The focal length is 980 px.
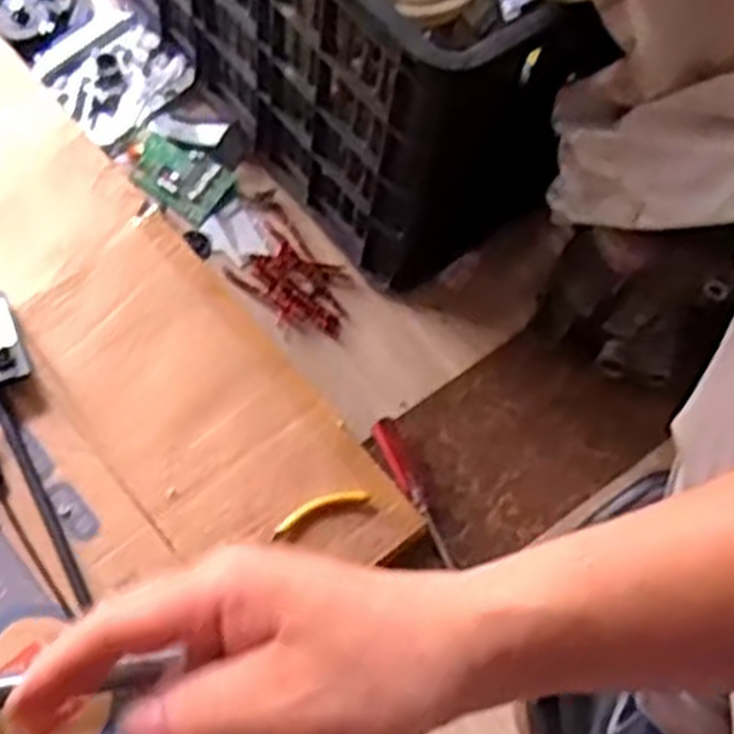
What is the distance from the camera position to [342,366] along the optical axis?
0.86m

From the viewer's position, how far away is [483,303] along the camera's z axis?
900 mm

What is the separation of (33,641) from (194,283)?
1.064ft

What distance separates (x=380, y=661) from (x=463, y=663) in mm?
26

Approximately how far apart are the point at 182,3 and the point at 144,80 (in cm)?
7.9

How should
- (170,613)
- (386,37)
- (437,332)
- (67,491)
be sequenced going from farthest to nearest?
(437,332) → (67,491) → (386,37) → (170,613)

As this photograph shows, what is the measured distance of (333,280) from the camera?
35.49 inches

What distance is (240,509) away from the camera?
2.553 feet

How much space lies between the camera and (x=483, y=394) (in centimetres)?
86.6

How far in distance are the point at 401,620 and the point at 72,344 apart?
60.6cm

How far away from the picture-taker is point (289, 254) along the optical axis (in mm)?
897

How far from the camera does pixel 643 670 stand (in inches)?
12.12

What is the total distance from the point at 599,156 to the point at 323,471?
305 mm

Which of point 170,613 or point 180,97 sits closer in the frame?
point 170,613

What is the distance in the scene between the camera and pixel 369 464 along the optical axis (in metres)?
0.79

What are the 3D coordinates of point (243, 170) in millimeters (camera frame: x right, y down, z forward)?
(-117, -179, 936)

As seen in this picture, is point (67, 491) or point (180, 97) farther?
point (180, 97)

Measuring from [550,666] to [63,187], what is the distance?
0.72m

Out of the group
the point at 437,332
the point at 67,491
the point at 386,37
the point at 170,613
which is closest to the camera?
the point at 170,613

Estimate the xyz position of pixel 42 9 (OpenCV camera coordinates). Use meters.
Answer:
(-0.318, -0.344, 0.975)

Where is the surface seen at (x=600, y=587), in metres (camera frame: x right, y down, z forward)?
(0.070, 0.068, 0.301)

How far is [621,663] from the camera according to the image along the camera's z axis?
1.000 ft

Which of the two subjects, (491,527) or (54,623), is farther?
(491,527)
